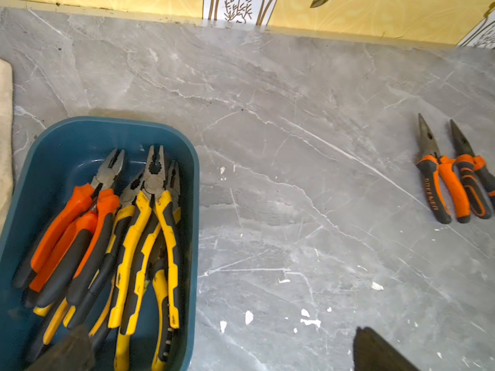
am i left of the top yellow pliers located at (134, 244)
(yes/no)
no
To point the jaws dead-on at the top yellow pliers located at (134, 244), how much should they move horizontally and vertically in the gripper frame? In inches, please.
3.3 inches left, 3.0 inches down
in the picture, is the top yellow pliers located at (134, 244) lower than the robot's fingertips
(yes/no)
no
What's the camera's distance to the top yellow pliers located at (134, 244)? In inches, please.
10.4 inches
